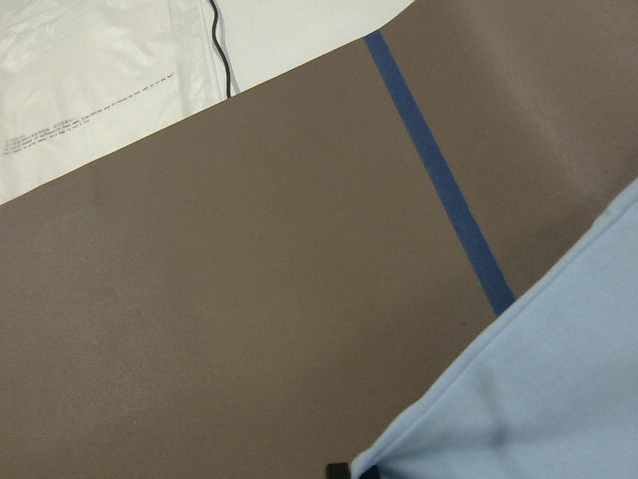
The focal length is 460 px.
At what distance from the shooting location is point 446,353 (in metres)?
0.199

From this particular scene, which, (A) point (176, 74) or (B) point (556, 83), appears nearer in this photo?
(B) point (556, 83)

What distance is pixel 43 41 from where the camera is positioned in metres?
0.551

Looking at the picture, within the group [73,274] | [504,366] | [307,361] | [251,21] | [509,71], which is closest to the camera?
[504,366]

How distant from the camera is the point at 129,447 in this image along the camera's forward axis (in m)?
0.226

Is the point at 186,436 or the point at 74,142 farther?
the point at 74,142

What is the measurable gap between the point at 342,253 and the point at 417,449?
95mm

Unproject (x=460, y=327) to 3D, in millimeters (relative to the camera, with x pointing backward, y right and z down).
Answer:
(-202, 61, 37)

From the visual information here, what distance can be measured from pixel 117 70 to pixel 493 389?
48.9 centimetres

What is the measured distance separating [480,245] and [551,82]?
94 mm

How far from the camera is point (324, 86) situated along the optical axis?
0.892 ft

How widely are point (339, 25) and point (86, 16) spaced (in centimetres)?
32.1

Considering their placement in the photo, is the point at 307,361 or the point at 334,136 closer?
the point at 307,361

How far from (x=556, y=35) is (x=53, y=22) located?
570 mm

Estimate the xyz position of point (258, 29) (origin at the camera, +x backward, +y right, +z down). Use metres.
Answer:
(-0.459, -0.060, -0.211)

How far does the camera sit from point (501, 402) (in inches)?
7.20

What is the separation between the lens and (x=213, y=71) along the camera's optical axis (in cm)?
45.5

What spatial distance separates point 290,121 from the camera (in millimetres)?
270

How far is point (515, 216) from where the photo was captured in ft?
0.696

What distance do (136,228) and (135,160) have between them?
0.160 feet

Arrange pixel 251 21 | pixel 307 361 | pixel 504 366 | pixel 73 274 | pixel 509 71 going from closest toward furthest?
pixel 504 366
pixel 307 361
pixel 509 71
pixel 73 274
pixel 251 21

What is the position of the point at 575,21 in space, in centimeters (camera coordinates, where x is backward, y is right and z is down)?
(-24.0, 13.3, -11.5)

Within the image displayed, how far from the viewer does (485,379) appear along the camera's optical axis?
0.186 metres
